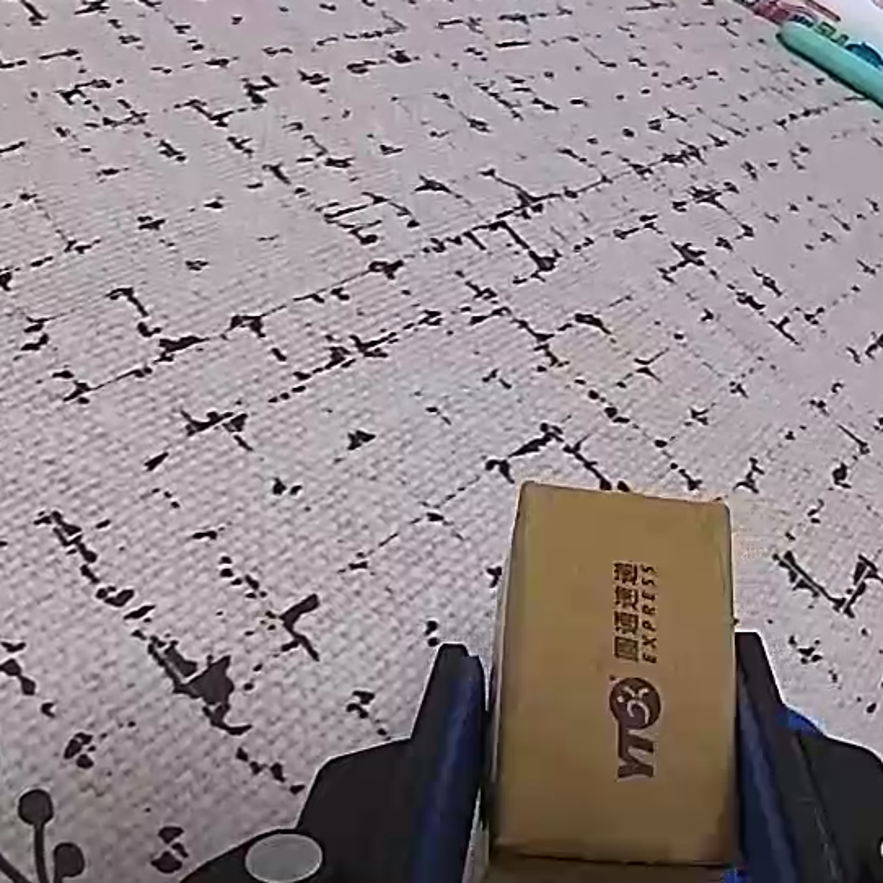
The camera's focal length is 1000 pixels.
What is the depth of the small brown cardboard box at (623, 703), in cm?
10.5
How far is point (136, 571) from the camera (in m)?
0.163
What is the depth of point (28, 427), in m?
0.171
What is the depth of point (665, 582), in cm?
11.0
